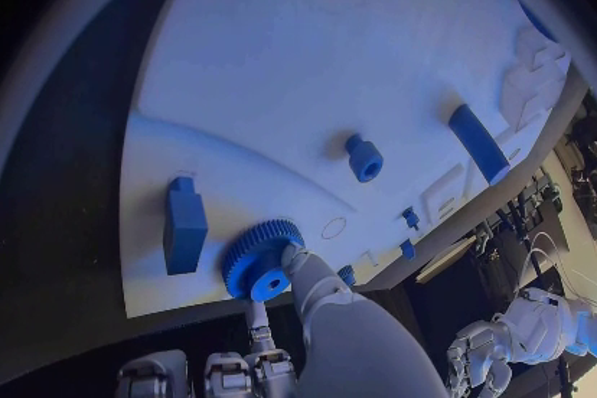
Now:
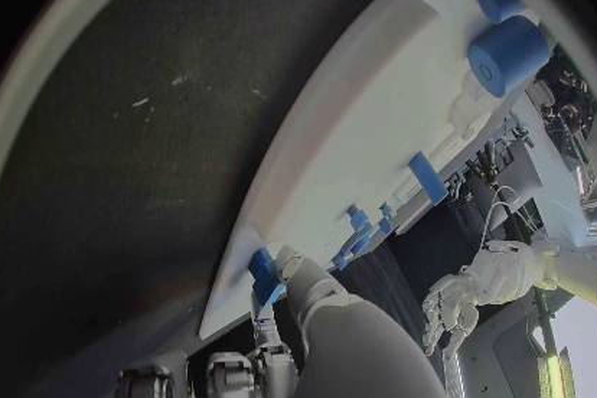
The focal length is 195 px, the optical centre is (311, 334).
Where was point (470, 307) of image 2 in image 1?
[502, 364]
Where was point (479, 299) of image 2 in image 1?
[513, 354]
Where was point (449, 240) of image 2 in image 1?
[469, 298]
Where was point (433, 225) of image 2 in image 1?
[454, 281]
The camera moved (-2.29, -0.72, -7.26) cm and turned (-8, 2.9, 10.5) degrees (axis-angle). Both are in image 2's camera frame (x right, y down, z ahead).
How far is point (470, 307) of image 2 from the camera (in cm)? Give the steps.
Same point in image 1: (502, 364)
Lens distortion: too large to triangulate
Depth by eye ≈ 30.9 cm
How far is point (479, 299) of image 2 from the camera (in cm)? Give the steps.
Same point in image 1: (513, 354)
Lens distortion: too large to triangulate
Depth by eye ≈ 29.6 cm
